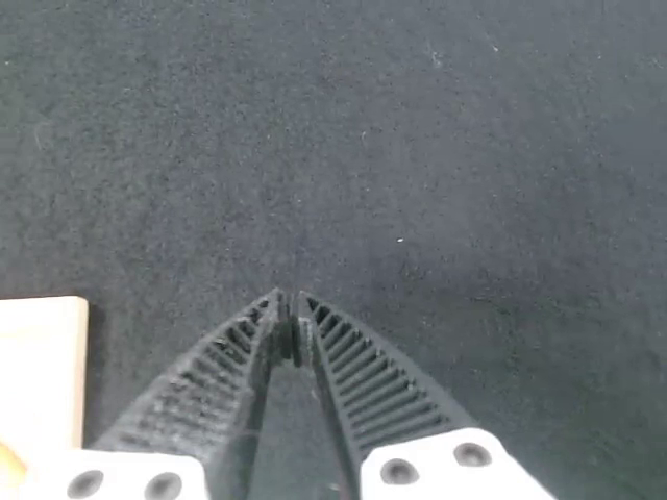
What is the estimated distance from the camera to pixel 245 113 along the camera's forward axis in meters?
0.19

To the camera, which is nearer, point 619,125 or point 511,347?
point 511,347

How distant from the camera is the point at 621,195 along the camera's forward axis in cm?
18.9

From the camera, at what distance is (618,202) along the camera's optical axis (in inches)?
7.41

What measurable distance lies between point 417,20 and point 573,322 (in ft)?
0.46

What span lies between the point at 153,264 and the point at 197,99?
7.0cm

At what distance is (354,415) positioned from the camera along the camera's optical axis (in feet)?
0.30

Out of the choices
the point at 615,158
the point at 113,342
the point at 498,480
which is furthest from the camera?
the point at 615,158

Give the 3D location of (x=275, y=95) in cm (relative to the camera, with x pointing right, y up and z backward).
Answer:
(-2.1, 6.1, -19.6)

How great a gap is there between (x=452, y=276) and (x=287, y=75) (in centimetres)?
10.7

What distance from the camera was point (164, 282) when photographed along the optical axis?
173 millimetres

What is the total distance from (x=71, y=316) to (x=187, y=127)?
0.08m

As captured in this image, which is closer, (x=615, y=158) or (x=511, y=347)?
(x=511, y=347)

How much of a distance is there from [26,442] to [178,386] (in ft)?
0.32

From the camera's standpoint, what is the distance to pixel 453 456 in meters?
0.08

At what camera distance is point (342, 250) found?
0.18 meters

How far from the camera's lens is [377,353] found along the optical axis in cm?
10.6

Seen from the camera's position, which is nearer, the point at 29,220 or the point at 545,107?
the point at 29,220

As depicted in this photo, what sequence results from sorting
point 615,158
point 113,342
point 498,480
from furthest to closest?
point 615,158, point 113,342, point 498,480

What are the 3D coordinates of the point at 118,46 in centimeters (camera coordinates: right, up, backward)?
(-8.8, 8.3, -20.0)

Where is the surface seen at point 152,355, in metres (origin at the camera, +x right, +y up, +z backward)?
(-0.061, -0.039, -0.166)

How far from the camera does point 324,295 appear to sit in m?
0.17

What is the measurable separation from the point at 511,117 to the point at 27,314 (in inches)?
7.82
